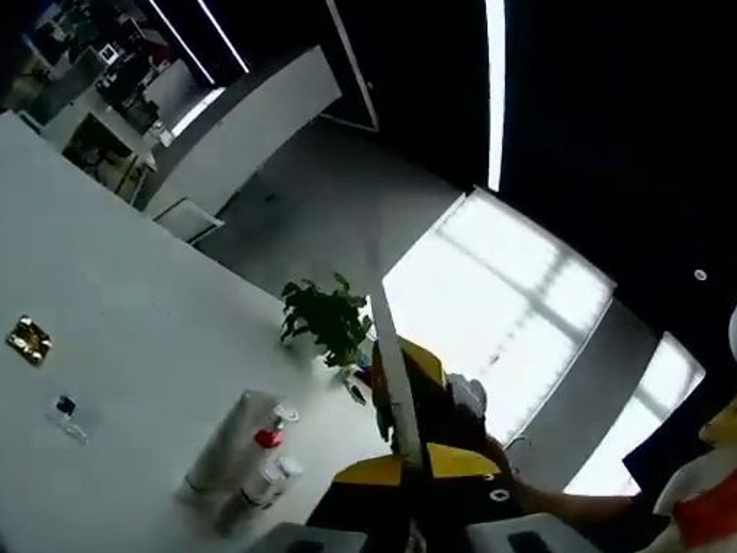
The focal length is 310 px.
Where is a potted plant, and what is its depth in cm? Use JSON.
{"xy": [318, 314], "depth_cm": 104.8}
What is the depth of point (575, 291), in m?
2.499
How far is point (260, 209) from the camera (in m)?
3.180
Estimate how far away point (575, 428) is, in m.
2.133
